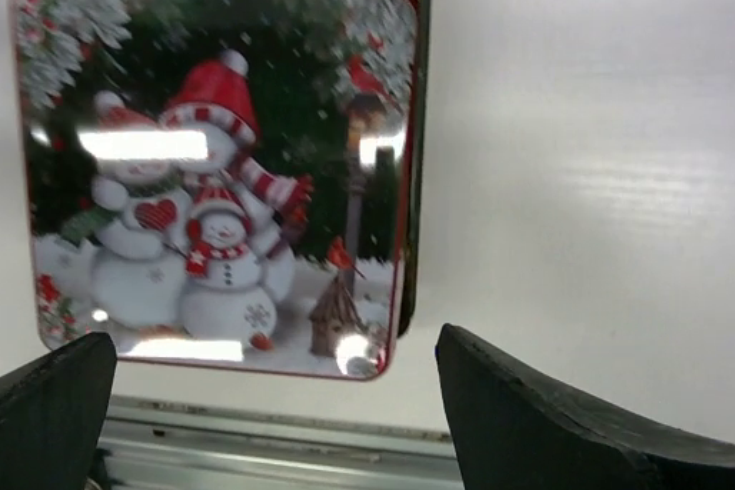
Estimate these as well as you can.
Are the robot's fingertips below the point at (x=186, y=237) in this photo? yes
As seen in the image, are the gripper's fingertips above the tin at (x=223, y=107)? no
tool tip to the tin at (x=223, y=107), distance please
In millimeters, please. 118 millimeters
